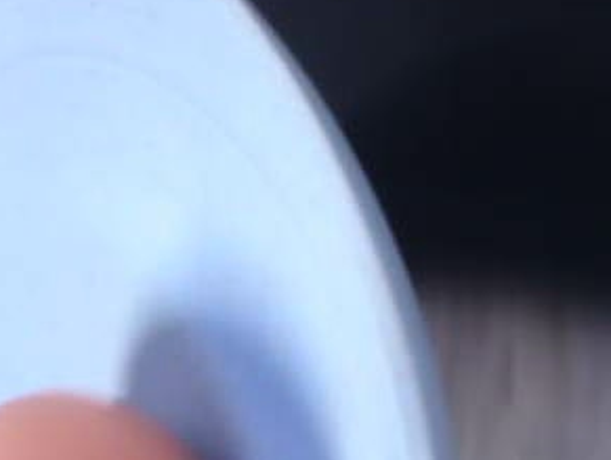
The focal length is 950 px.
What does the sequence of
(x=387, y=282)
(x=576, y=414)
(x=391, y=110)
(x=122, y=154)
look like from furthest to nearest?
(x=391, y=110), (x=576, y=414), (x=122, y=154), (x=387, y=282)

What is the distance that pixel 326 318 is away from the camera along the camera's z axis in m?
0.137

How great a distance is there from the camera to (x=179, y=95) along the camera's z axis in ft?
0.494

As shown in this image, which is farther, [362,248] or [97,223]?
[97,223]

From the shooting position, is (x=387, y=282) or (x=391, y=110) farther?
(x=391, y=110)

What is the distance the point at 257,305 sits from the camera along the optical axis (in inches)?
5.88

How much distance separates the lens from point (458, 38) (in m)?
0.200

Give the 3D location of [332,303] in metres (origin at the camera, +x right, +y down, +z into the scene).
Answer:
(0.004, 0.010, 0.135)

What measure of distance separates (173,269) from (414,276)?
2.72 inches

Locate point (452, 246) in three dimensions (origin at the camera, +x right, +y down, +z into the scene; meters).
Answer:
(0.032, 0.003, 0.204)

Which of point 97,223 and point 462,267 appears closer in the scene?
point 97,223

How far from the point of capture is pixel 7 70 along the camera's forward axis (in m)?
0.176

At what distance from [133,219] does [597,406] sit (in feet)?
0.324

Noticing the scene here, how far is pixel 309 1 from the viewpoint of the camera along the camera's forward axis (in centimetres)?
22.6

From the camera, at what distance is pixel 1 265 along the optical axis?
0.192 m

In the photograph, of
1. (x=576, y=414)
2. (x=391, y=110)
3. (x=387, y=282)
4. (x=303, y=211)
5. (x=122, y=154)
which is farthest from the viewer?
(x=391, y=110)

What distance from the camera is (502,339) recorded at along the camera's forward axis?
20.3 cm

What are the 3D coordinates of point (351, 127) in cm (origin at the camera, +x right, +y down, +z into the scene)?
(1.1, -2.4, 22.0)

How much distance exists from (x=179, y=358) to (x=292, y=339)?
1.16 inches

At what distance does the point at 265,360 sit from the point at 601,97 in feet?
0.274

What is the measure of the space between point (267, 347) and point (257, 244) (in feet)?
0.054

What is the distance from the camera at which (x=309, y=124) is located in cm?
10.1
